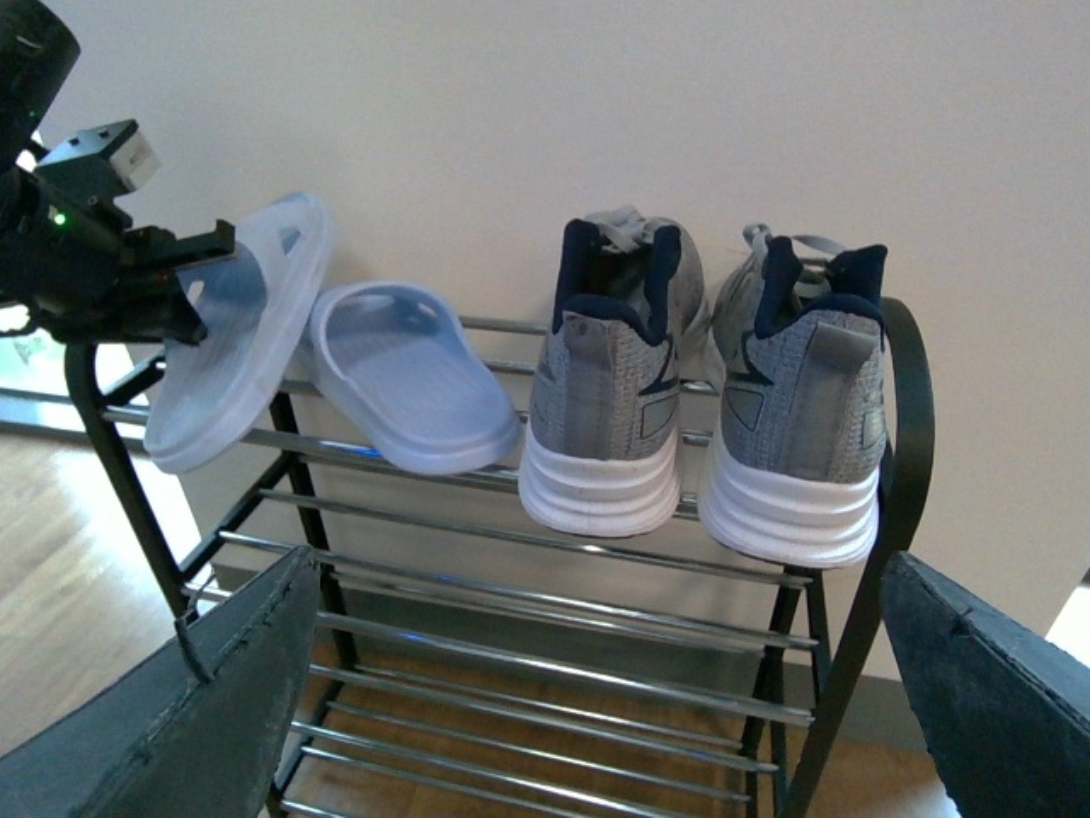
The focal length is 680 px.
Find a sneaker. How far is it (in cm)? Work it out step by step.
Location: (600, 476)
Opposite edges: (540, 360), (678, 383)
Apparent size = sqrt((678 - 540)^2 + (383 - 360)^2) = 140 px
Real size: about 6.5 cm
Depth = focal length * real size / apparent size = 680 * 6.5 / 140 = 31.6 cm
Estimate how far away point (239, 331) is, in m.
0.40
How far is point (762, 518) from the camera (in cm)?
29.1
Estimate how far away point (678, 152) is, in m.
0.47
